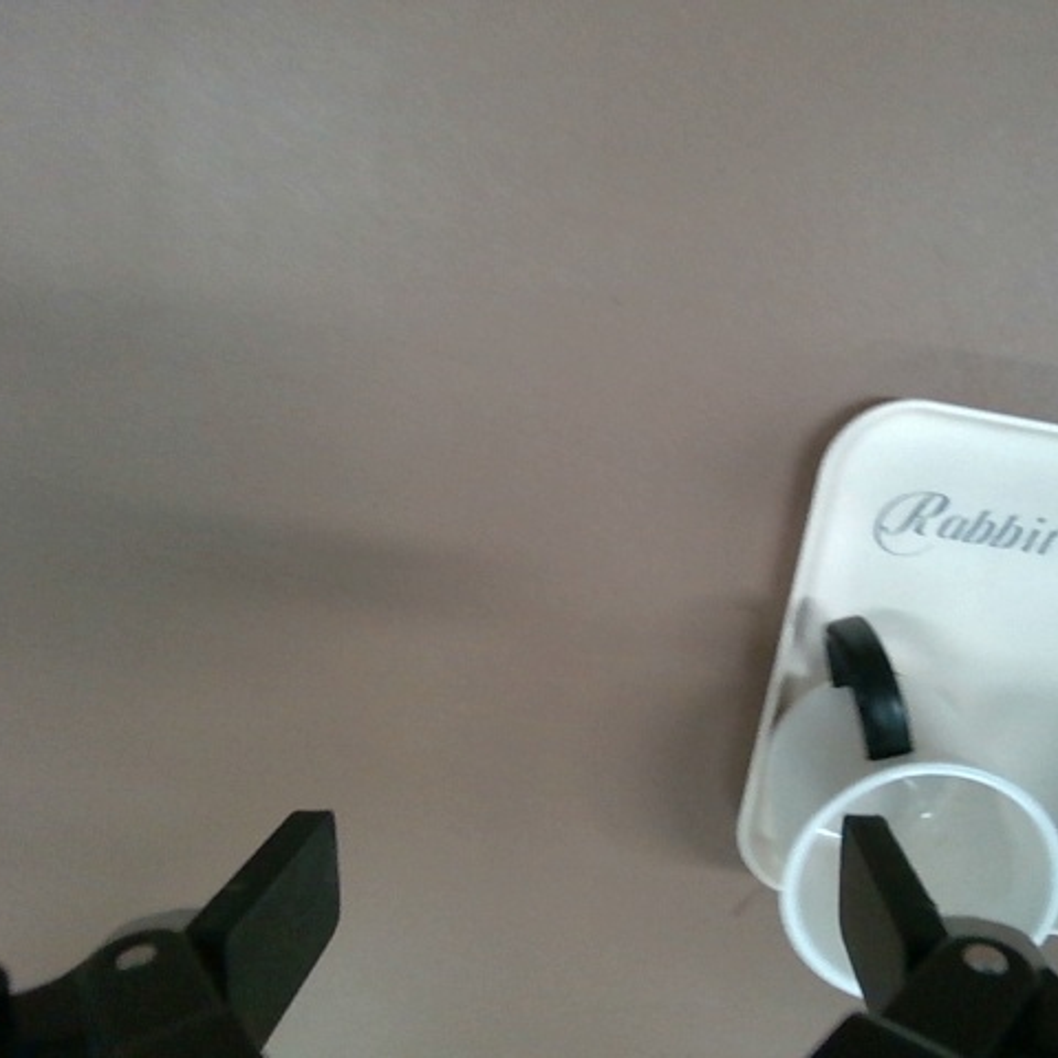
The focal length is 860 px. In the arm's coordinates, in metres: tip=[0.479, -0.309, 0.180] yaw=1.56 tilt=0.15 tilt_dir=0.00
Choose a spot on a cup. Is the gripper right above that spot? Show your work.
Cup: at (988, 849)
Spot straight below the gripper: (615, 580)
Offset right in the picture ≈ 0.142 m
Offset up in the picture ≈ -0.095 m
Picture right, in the arm's axes = (cos(yaw), sin(yaw)) = (cos(1.56), sin(1.56)) = (0.011, 1.000)
Picture up, in the arm's axes = (-sin(yaw), cos(yaw)) = (-1.000, 0.011)
Move = offset right × picture right + offset up × picture up = 0.142 × (0.011, 1.000) + (-0.095) × (-1.000, 0.011) = (0.097, 0.141) m
New position = tip + move = (0.479, -0.309) + (0.097, 0.141) = (0.576, -0.168) m
Length of the move = √(0.097² + 0.141²) = 0.171 m
Lined up (within 0.02 m)? 0.171 ≥ 0.02, so no
